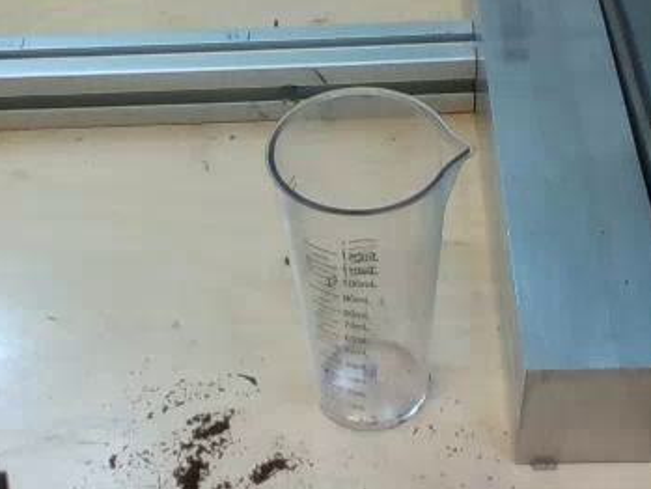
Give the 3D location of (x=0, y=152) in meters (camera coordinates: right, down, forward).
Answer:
(-0.144, -0.041, 0.514)

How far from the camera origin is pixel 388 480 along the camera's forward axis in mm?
381

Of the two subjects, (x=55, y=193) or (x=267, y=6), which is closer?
(x=55, y=193)

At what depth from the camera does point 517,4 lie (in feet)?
1.583

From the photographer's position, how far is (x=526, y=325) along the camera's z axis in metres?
0.362

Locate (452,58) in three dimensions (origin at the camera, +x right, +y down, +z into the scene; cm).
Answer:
(5.5, -8.1, 49.4)

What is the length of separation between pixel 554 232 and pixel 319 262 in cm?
10.0

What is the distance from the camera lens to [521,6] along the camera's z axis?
48.1cm

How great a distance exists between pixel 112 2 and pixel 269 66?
0.426ft

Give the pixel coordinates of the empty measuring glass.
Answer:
(366, 260)

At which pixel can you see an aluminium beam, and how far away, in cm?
[566, 139], 42.1 cm

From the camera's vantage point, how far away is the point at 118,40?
518mm

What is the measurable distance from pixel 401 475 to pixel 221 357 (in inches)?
3.36

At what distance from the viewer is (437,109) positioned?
0.509 meters

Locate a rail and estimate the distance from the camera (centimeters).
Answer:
(127,66), 50.4 centimeters

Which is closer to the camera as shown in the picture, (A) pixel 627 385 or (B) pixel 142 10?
(A) pixel 627 385

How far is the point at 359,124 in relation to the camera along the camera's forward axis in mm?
352

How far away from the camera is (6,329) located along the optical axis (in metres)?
0.440

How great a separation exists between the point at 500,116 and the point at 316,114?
0.373ft

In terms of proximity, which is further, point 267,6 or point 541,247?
point 267,6
